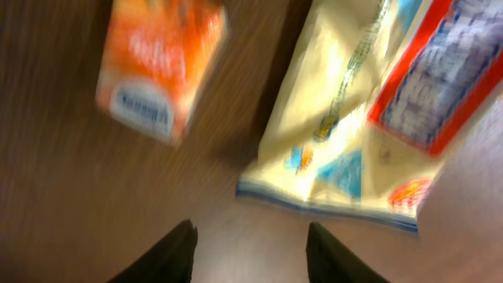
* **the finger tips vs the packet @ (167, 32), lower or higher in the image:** lower
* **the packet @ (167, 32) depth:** 13.5 cm
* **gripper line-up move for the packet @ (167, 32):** left: 4.4 cm, then up: 6.7 cm
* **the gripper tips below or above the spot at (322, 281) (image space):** above
